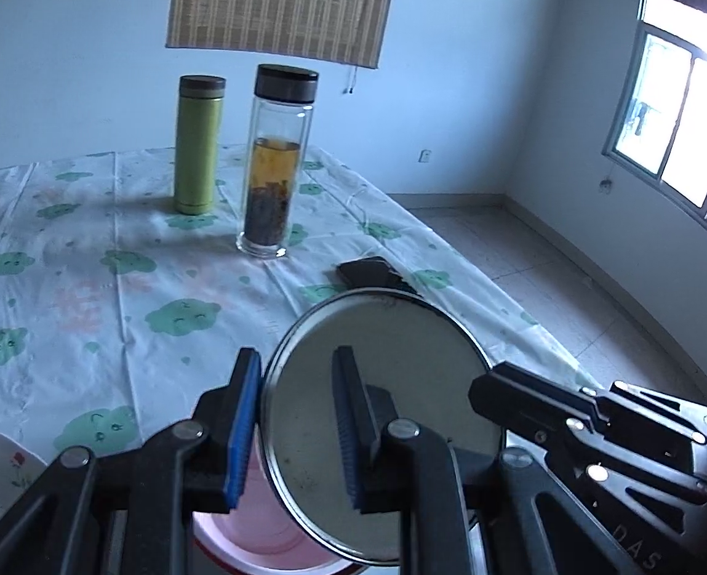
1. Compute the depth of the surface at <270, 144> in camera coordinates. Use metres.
about 0.366 metres
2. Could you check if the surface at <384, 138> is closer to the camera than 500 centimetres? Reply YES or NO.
YES
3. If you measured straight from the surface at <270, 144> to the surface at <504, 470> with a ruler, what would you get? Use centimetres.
about 37.0 centimetres
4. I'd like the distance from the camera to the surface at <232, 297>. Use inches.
about 14.5 inches
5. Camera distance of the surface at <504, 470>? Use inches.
about 2.8 inches
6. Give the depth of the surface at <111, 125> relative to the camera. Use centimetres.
about 134.6 centimetres
